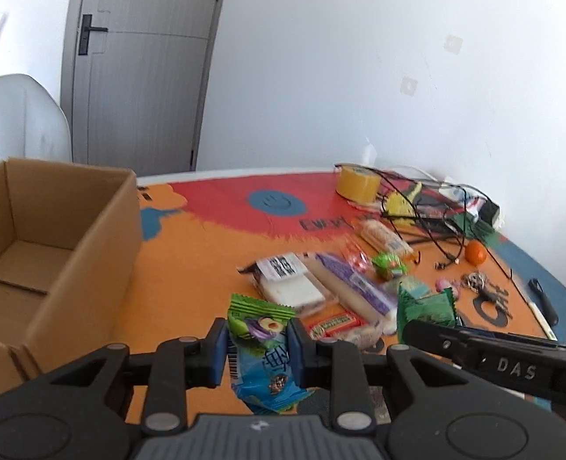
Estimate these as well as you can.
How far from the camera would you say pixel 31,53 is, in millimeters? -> roughly 1112 millimeters
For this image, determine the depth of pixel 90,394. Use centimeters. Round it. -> roughly 6 centimeters
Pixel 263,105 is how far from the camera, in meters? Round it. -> roughly 1.45 meters
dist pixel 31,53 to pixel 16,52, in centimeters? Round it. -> roughly 9 centimeters
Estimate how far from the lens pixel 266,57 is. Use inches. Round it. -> roughly 54 inches
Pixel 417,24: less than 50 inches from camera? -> yes
